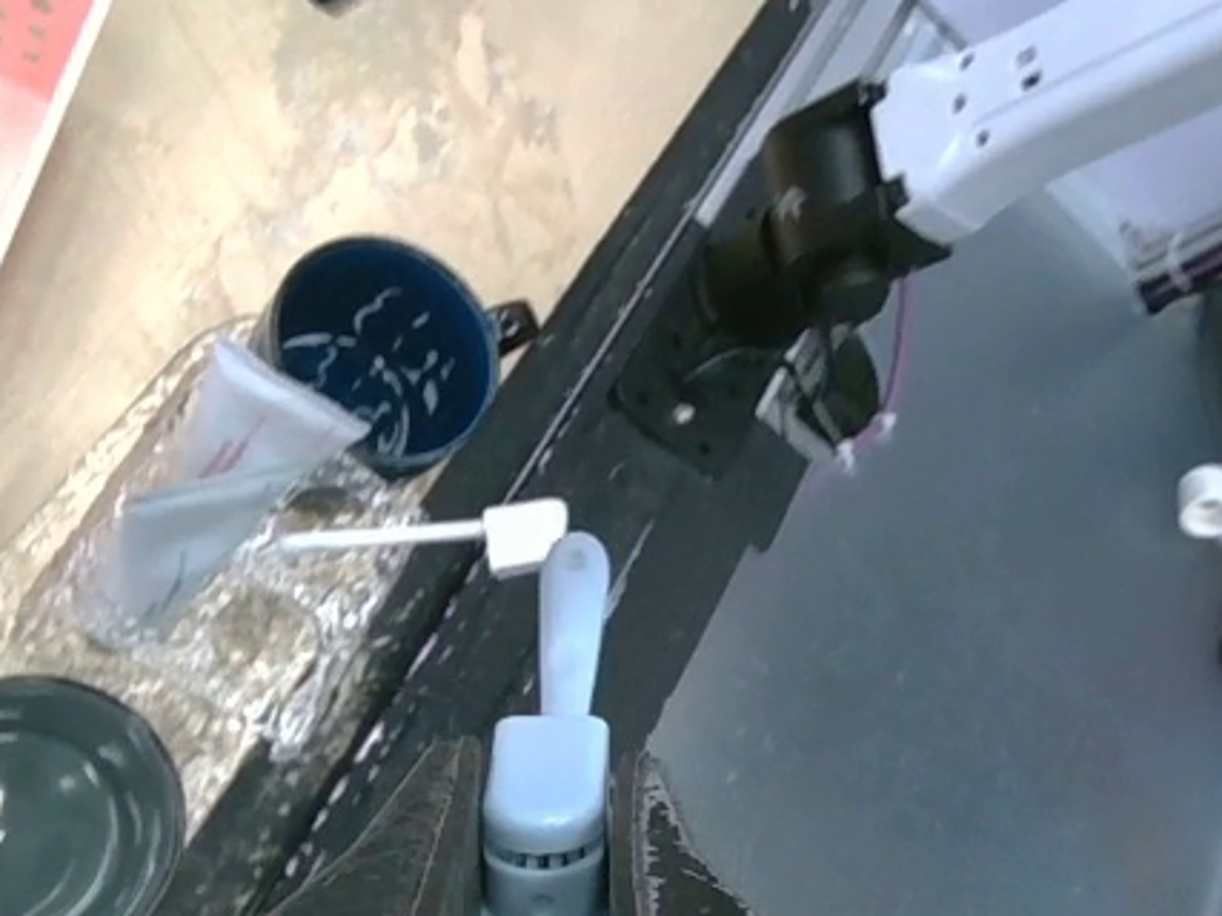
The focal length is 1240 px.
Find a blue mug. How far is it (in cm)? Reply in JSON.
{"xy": [379, 330], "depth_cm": 49.9}
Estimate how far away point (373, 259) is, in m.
0.468
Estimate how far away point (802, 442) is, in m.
0.658
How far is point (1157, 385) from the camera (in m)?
0.828
